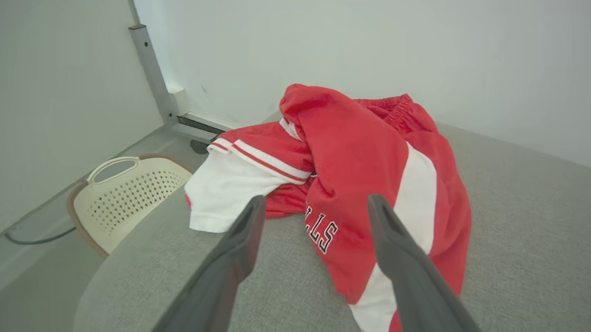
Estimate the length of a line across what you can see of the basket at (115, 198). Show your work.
Real span ≈ 26.5 cm
Edges: (79, 233), (162, 155)
Span in pixels = √((162 − 79)² + (233 − 155)²) = 114 px
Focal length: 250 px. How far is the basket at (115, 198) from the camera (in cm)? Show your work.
Distance from the camera = focal length × real span ÷ span in pixels = 250 × 26.5 ÷ 114 = 58.1 cm
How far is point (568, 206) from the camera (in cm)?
28.4
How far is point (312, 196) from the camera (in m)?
0.208
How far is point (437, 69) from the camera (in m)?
0.525
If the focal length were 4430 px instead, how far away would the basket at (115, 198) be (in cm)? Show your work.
Distance from the camera = focal length × real span ÷ span in pixels = 4430 × 26.5 ÷ 114 = 1029.8 cm
